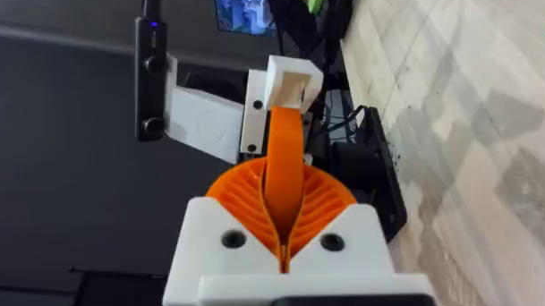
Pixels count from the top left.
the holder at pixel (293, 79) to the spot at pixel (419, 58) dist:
23.3 cm
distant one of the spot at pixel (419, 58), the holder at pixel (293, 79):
the spot at pixel (419, 58)
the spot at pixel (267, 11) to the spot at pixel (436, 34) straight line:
137.2 cm
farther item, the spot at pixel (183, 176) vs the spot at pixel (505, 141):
the spot at pixel (183, 176)
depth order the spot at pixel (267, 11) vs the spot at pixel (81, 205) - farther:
the spot at pixel (81, 205)
